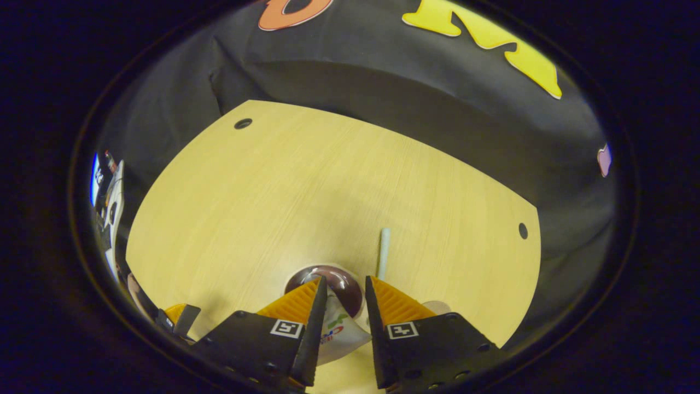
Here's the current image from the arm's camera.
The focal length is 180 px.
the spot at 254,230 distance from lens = 24 centimeters
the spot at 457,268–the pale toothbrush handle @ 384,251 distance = 14 centimeters
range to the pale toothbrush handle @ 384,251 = 25 centimeters
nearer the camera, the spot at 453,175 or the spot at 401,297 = the spot at 401,297
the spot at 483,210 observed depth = 31 centimeters
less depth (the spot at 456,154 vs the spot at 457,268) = the spot at 457,268
